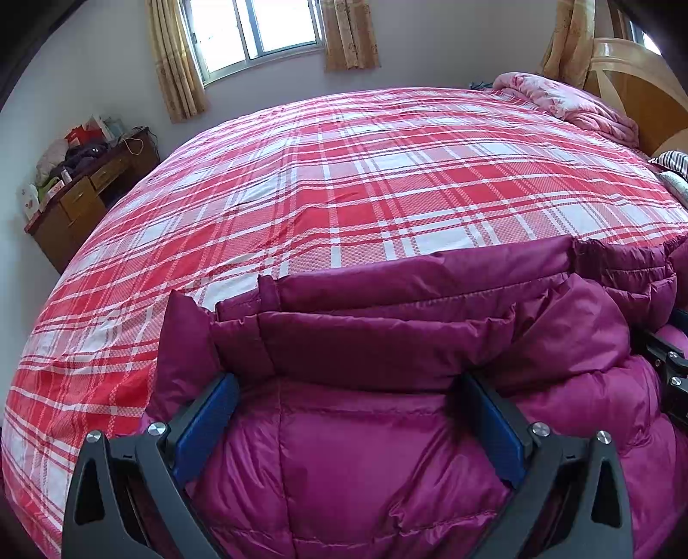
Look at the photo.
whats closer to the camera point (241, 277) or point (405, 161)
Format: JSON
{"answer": "point (241, 277)"}
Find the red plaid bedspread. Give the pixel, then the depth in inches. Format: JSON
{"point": [344, 181], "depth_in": 10.2}
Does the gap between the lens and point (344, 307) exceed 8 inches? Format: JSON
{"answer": false}
